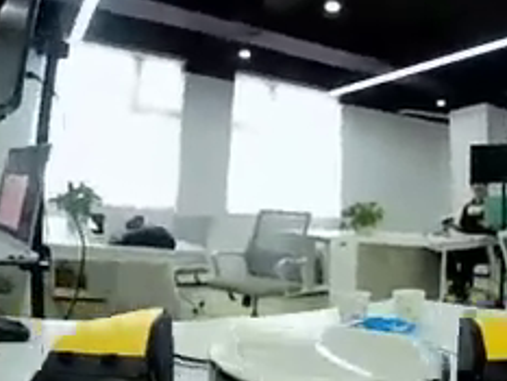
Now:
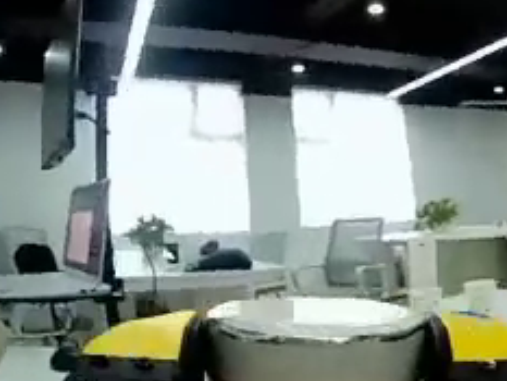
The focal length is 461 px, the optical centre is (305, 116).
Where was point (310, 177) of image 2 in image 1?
[241, 164]
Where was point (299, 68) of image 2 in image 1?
[245, 54]
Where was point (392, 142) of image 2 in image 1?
[327, 140]
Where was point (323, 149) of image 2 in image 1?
[258, 137]
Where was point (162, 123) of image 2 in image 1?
[102, 89]
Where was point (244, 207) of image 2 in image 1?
[173, 186]
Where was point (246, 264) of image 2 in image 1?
[170, 243]
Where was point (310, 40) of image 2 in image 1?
[261, 27]
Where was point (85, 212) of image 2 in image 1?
[21, 176]
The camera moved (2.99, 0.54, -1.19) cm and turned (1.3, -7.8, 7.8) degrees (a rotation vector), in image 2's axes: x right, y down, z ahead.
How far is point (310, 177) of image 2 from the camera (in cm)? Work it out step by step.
Match in image 1: (241, 164)
Lens distortion: small
Without the rotation = (241, 164) rotated by (-1.3, 7.8, -7.8) degrees = (312, 178)
Disparity in x = 312 − 310 = 2 px, too small to triangulate
Depth by eye ≈ 518.1 cm
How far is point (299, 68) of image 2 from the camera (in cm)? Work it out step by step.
Match in image 1: (245, 54)
Lens distortion: small
Without the rotation = (245, 54) rotated by (-1.3, 7.8, -7.8) degrees = (301, 70)
Disparity in x = 301 − 299 = 2 px, too small to triangulate
Depth by eye ≈ 522.3 cm
